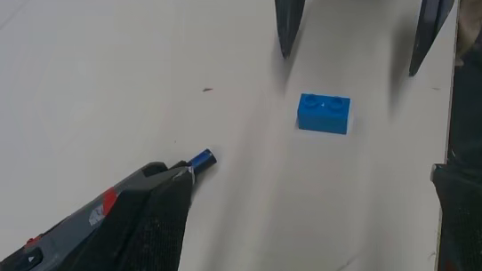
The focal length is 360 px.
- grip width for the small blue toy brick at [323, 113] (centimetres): 3.1
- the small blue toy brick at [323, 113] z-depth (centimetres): 22.1
